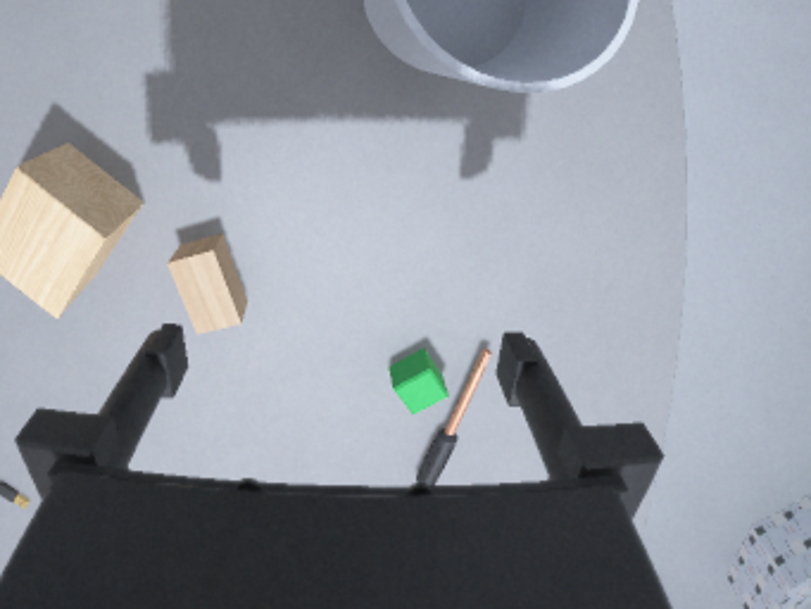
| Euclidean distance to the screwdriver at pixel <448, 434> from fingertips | 0.172 meters. |
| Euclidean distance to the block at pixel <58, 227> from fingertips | 0.136 meters. |
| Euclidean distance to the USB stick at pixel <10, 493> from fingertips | 0.358 meters. |
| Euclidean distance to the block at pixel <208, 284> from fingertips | 0.104 meters. |
